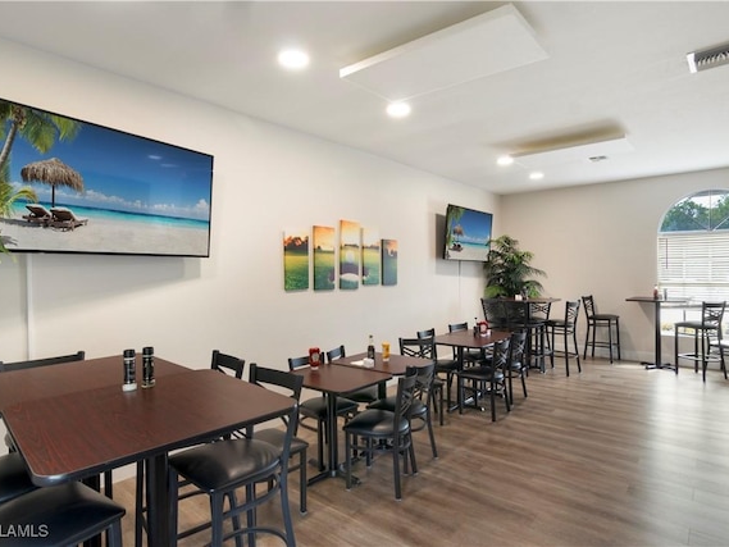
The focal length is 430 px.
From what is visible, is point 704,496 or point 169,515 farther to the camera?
point 704,496

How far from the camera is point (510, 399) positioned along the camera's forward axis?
4728 mm

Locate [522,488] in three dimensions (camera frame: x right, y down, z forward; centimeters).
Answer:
(107, 145, 290)

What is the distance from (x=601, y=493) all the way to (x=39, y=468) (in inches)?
121

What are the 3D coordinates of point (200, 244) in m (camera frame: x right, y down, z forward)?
(-1.31, -0.23, 3.45)

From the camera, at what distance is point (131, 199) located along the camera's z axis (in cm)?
307

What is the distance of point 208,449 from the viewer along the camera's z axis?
6.65ft

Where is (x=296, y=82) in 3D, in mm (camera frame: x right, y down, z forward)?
(-519, -1463, 3310)

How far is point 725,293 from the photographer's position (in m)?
6.36

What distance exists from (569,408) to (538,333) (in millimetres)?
2617

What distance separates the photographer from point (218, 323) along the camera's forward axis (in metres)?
3.75

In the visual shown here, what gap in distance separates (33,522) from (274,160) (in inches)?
135

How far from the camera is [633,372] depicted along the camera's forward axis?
6.20 metres

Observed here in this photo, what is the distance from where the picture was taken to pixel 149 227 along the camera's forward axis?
10.4 feet

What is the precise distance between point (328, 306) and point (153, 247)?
79.9 inches

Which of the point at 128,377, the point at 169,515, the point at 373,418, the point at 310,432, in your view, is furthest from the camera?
the point at 310,432

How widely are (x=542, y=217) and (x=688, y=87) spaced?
4586 millimetres

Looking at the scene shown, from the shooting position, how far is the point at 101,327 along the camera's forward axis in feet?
10.1

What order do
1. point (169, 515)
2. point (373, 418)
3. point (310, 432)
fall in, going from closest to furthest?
point (169, 515), point (373, 418), point (310, 432)

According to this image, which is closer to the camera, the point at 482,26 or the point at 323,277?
the point at 482,26

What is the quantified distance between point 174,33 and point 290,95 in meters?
1.07

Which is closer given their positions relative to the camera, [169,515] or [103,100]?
[169,515]

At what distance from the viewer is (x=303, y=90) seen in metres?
3.45
